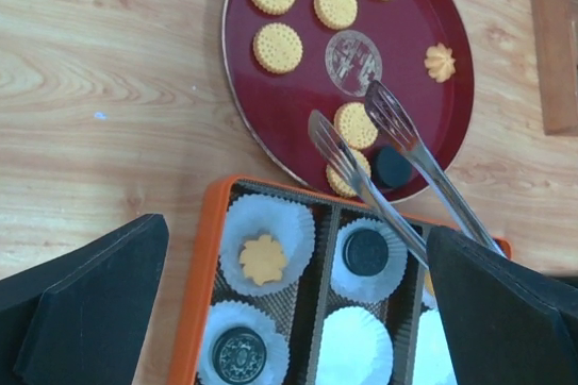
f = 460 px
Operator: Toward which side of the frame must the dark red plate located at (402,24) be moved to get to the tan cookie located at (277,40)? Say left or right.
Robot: left
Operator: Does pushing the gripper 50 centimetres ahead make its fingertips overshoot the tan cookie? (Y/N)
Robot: Y
